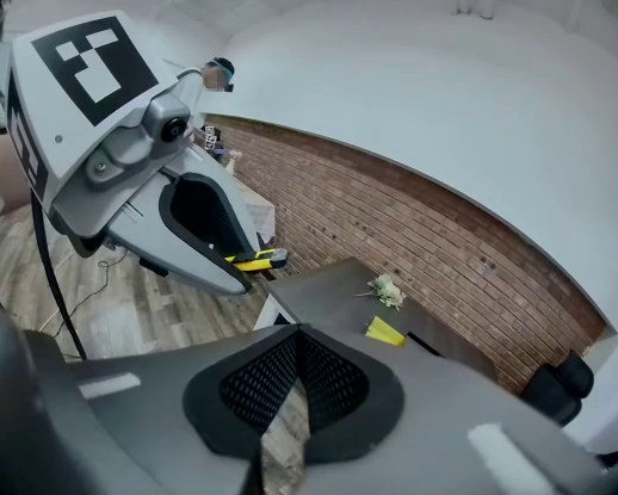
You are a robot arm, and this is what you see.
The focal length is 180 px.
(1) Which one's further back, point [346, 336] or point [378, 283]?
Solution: Point [378, 283] sits farther back.
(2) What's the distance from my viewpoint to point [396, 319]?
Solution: Roughly 781 millimetres from the viewpoint.
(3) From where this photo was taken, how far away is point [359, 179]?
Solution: Around 1179 millimetres.
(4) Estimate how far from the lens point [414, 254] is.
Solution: Point [414, 254] sits about 1023 millimetres away.
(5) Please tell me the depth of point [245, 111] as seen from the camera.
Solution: Looks like 1676 millimetres.
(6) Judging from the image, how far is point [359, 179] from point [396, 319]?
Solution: Just about 899 millimetres.
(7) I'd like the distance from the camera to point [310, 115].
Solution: About 1198 millimetres.
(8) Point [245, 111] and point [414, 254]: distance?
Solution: Just about 2191 millimetres.
